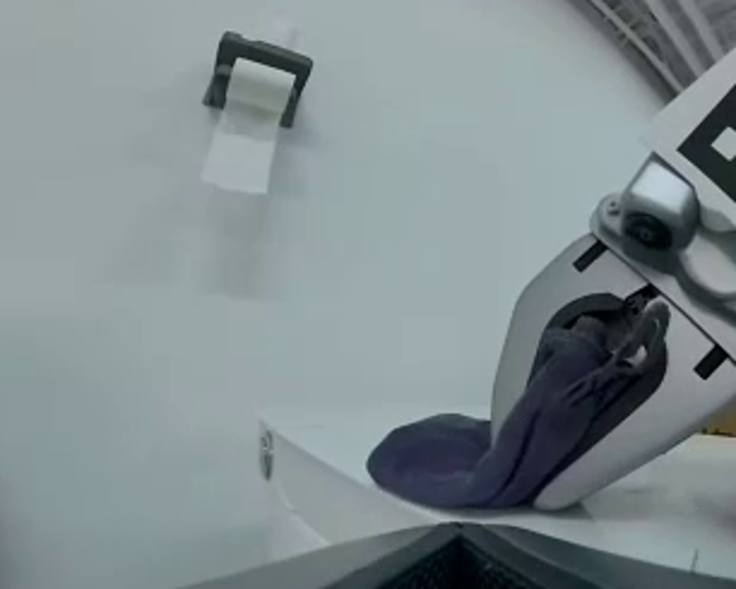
<question>I need to know if the paper holder seen at (265, 46) is closer than 1400 millimetres to the camera. (Y/N)</question>
<answer>Y.</answer>
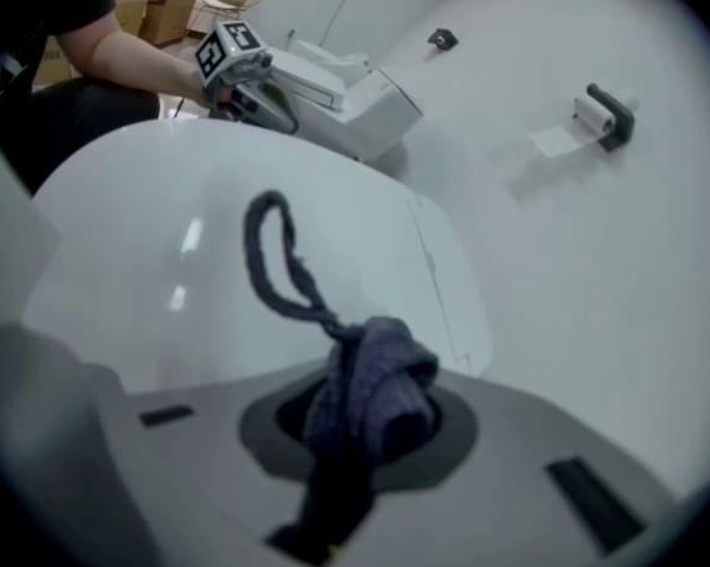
<question>I need to know if point (239, 261) is closer than 200 millimetres to the camera. (Y/N)</question>
<answer>Y.</answer>
